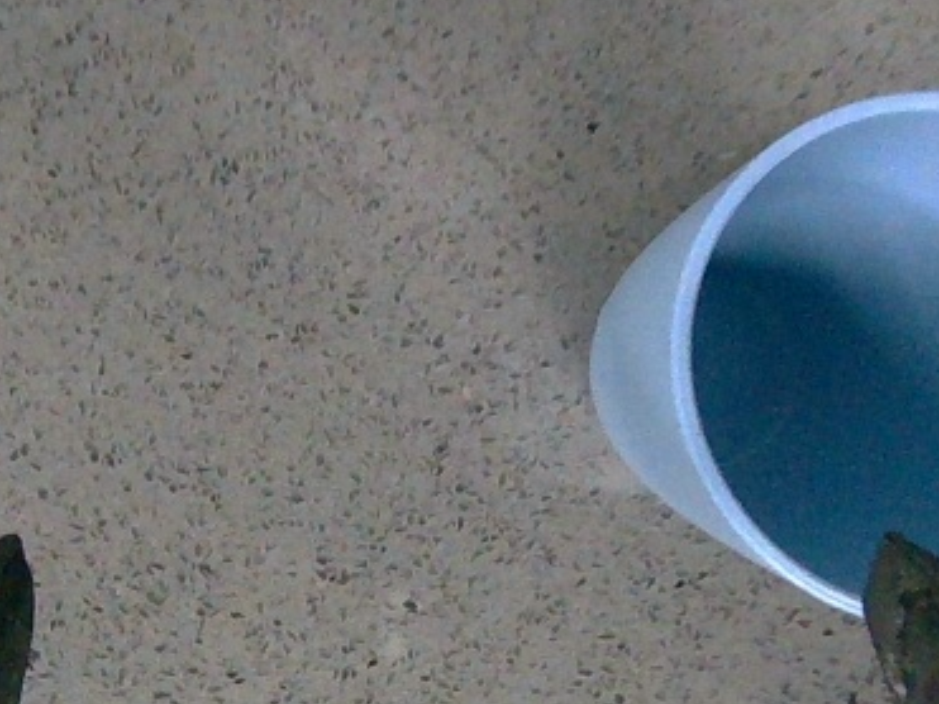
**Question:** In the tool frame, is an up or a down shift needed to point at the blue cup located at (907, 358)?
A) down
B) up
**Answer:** A)

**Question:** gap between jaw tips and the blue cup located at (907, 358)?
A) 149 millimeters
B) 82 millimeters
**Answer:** A)

